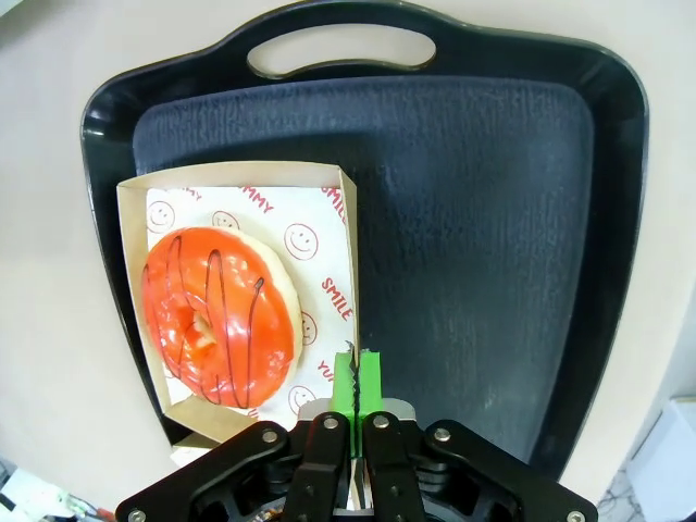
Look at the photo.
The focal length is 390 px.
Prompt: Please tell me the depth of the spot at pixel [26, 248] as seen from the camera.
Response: 23.5cm

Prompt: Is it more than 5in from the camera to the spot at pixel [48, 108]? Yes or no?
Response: yes

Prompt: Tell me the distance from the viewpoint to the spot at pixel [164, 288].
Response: 16.2cm

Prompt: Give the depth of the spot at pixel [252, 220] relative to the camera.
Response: 16.5cm

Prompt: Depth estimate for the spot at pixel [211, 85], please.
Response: 17.3cm

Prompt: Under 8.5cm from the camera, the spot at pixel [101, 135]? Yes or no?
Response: no

